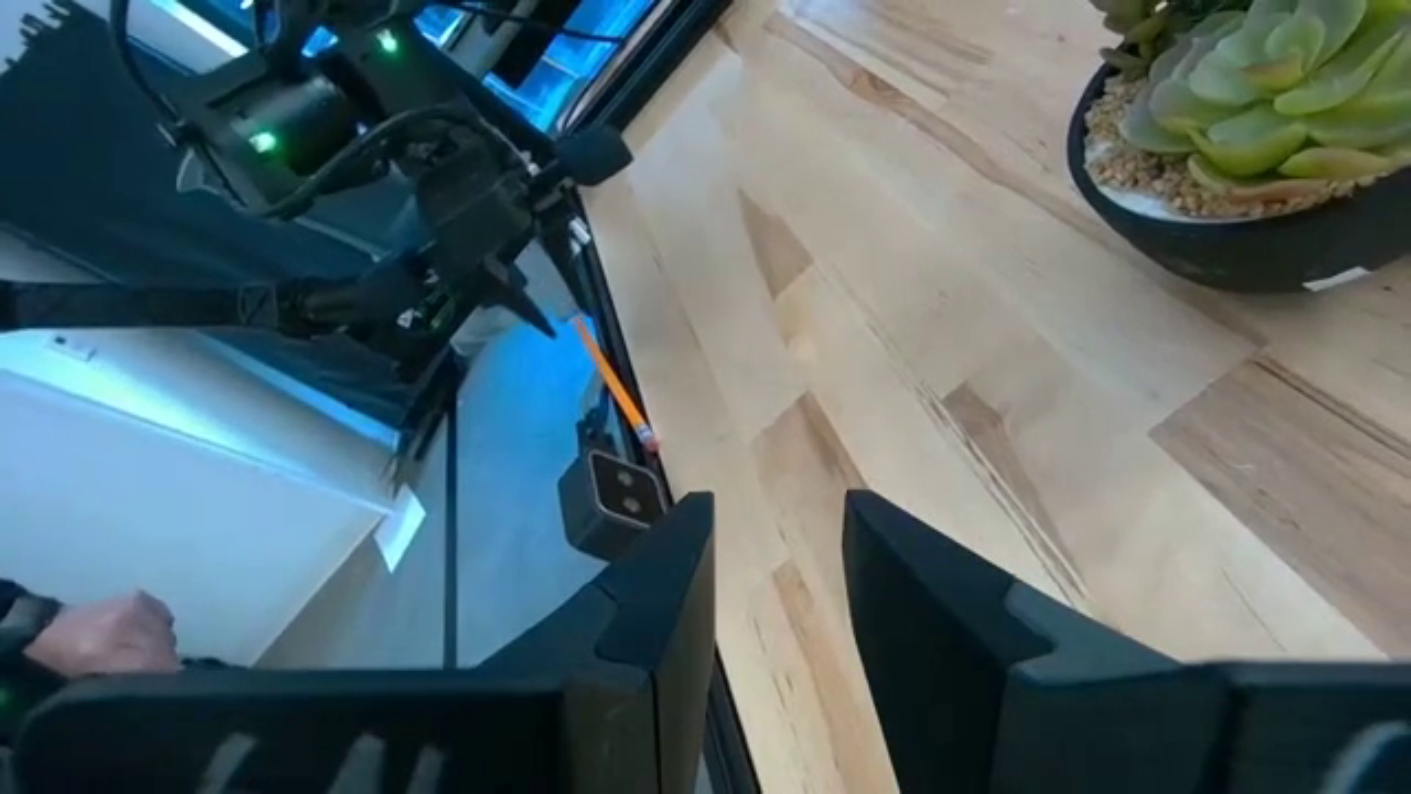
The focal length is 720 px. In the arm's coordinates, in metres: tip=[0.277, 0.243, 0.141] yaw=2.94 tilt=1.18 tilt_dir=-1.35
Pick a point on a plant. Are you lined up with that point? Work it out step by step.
Plant: at (1275, 91)
Spot straight below the gripper: (1145, 701)
Offset right in the image ≈ 0.092 m
Offset up in the image ≈ 0.106 m
Image right, in the arm's axes = (cos(yaw), sin(yaw)) = (cos(2.94), sin(2.94)) = (-0.980, 0.200)
Image up, in the arm's axes = (-sin(yaw), cos(yaw)) = (-0.200, -0.980)
Move = offset right · image right + offset up · image up = 0.092 · (-0.980, 0.200) + 0.106 · (-0.200, -0.980) = (-0.111, -0.085) m
Target = tip + move = (0.277, 0.243) + (-0.111, -0.085) = (0.166, 0.158) m
Distance to move = √((-0.111)² + (-0.085)²) = 0.140 m
Lined up (within 0.02 m)? 0.140 ≥ 0.02, so no
